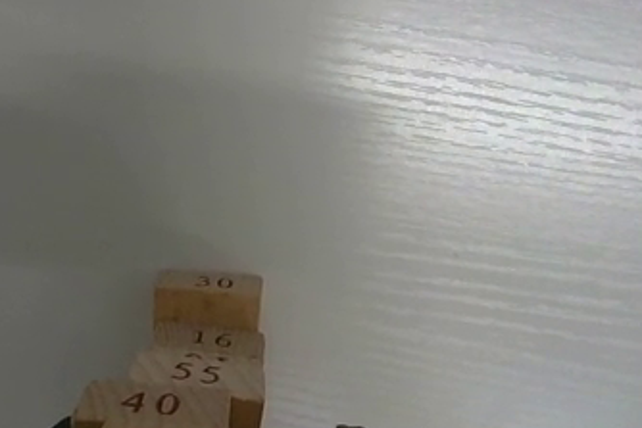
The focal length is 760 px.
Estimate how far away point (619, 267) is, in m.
0.177
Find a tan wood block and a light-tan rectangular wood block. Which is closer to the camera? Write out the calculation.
Tan wood block: pixel (162, 365), depth ≈ 14.2 cm
Light-tan rectangular wood block: pixel (193, 298), depth ≈ 17.2 cm
Compare the depths: 14.2 < 17.2
Closer: tan wood block
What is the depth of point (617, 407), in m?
0.190
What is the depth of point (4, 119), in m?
0.171
